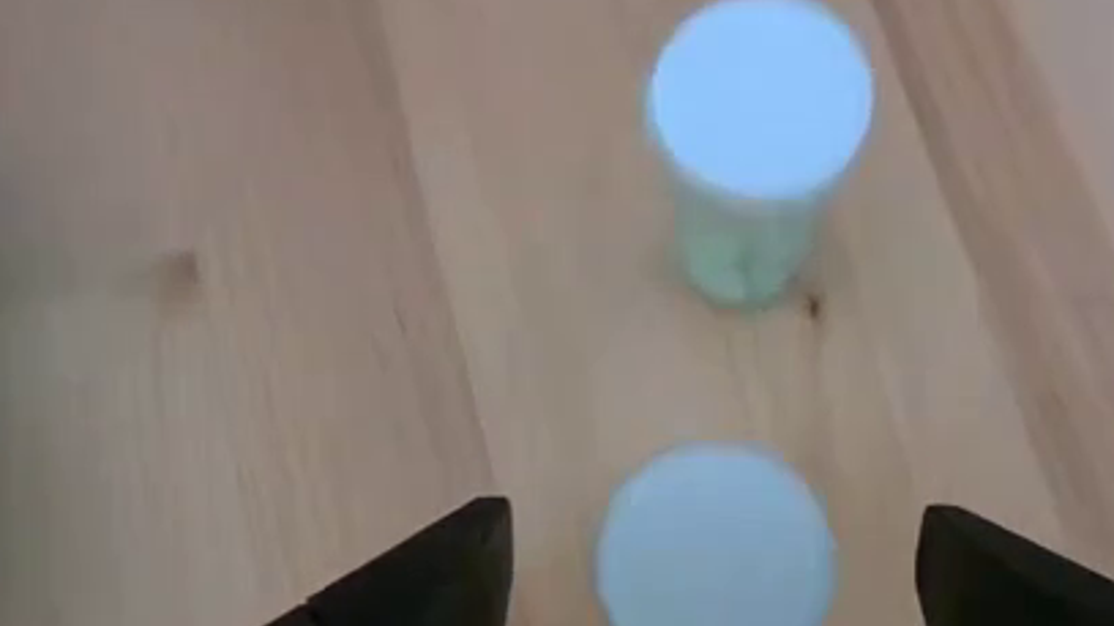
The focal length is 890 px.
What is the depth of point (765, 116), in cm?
10.5
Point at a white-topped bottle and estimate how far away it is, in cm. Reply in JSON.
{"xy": [760, 83], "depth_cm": 10.6}
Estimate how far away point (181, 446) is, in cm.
16.8
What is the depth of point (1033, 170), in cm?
16.6
